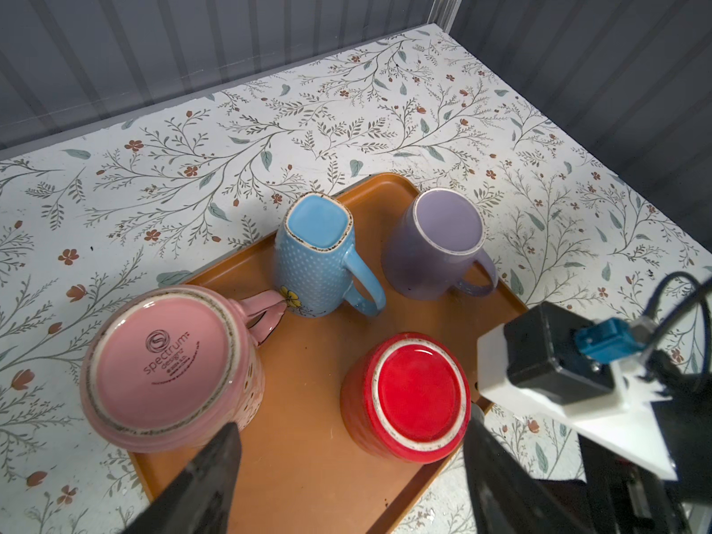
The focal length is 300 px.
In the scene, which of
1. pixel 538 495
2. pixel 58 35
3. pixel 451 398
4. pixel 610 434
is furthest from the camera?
pixel 58 35

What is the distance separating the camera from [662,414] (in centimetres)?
15.3

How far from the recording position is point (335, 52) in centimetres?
51.8

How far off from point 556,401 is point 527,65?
2.148ft

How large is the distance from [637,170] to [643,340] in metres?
0.59

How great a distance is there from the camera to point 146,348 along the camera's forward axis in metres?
0.17

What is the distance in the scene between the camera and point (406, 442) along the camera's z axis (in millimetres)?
197

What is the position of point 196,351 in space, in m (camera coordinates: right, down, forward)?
(-0.092, 0.046, 0.171)

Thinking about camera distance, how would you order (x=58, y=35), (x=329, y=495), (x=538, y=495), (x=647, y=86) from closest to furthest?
(x=538, y=495), (x=329, y=495), (x=58, y=35), (x=647, y=86)

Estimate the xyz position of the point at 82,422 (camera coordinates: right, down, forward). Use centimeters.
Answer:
(-22.2, 11.8, 23.9)

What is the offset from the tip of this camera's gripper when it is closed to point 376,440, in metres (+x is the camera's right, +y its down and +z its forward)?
(0.017, 0.062, 0.115)

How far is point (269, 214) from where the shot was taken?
0.36 meters

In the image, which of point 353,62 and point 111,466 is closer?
point 111,466

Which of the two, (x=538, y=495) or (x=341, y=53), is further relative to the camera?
(x=341, y=53)

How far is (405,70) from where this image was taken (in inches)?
20.86

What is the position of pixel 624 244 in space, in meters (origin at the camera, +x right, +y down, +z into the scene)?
(0.392, -0.032, 0.443)

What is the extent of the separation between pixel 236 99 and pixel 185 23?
9.4 cm

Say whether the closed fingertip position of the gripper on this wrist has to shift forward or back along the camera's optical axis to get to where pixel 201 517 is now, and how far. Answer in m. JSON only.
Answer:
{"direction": "back", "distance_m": 0.024}

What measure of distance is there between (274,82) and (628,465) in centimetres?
53.5

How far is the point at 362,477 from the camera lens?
10.12 inches

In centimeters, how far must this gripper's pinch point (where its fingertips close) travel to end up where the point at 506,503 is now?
4.4

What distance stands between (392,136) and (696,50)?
422mm

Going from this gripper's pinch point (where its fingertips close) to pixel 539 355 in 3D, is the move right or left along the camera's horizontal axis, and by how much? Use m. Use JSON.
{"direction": "right", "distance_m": 0.076}

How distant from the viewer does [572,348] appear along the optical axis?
0.12m

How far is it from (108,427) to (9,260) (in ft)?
0.85

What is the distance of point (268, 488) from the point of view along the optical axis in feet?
0.79

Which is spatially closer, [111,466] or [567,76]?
[111,466]
